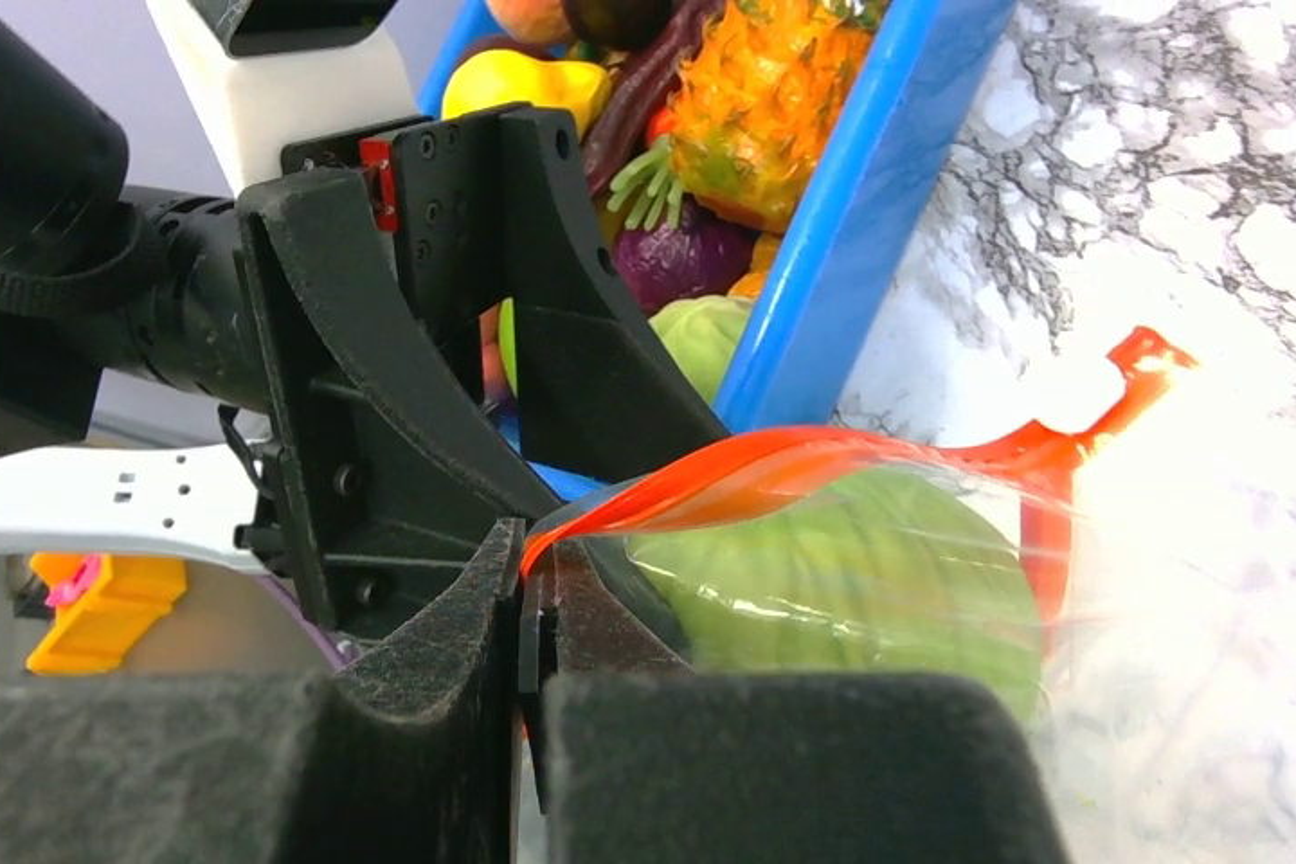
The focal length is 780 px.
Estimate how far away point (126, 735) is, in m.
0.032
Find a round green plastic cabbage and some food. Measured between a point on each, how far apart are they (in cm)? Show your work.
Round green plastic cabbage: pixel (870, 580), depth ≈ 14.7 cm
Food: pixel (499, 80), depth ≈ 37.5 cm
Difference in the image plane ≈ 21.9 cm
Depth difference = 37.5 - 14.7 = 22.8 cm
Distance = sqrt(difference in the image plane^2 + depth difference^2) = sqrt(21.9^2 + 22.8^2) = 31.6 cm
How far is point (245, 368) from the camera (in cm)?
18.4
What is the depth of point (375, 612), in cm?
17.6
